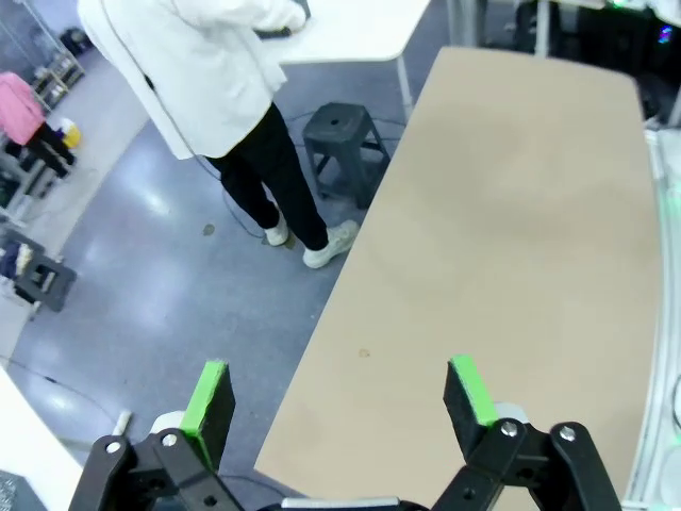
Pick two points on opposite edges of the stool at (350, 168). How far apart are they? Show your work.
Real size ≈ 52.5 cm
Opposite edges: (337, 104), (358, 207)
Apparent size = √((358 - 337)² + (207 - 104)²) = 105 px
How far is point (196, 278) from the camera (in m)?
2.009
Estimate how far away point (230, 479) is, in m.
1.437
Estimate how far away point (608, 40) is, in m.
1.395
